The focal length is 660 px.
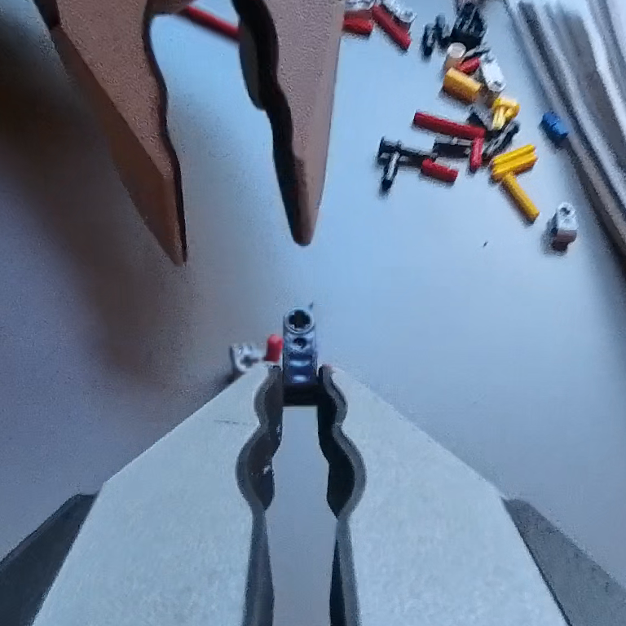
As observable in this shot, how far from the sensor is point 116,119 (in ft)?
0.601

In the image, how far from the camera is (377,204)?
0.916ft

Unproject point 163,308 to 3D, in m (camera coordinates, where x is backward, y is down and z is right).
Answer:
(-0.237, 0.001, -0.054)

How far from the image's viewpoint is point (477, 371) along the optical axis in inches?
9.33

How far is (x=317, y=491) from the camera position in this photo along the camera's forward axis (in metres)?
0.203

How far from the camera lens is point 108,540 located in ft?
0.272

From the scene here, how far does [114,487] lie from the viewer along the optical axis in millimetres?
94

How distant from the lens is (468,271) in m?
0.264

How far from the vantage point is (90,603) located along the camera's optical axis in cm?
7.2

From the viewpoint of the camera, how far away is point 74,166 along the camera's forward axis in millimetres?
271
